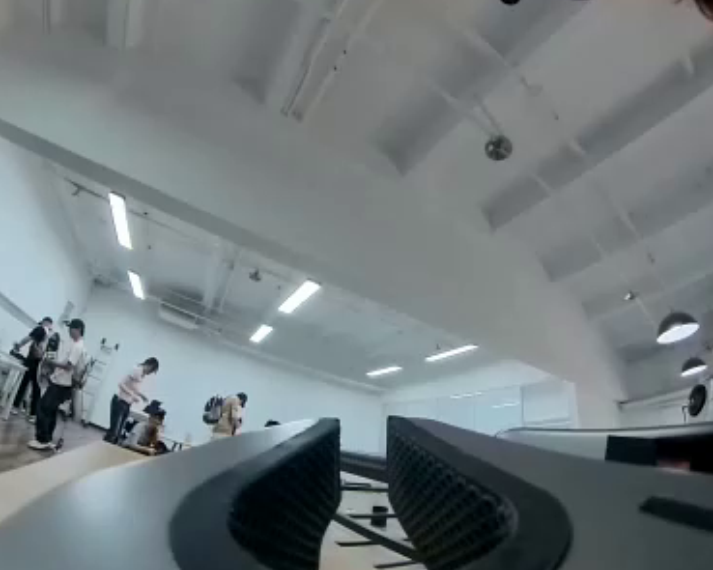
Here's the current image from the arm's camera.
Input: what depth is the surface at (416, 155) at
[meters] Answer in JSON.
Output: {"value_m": 2.73}
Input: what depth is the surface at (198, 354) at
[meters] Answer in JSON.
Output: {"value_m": 5.81}
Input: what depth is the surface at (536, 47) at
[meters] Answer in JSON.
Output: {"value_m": 1.64}
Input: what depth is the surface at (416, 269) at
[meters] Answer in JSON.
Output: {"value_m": 2.61}
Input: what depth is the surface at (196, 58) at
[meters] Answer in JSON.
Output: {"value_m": 2.03}
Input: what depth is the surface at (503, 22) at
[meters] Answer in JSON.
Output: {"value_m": 1.66}
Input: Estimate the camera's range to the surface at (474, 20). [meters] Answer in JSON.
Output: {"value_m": 1.70}
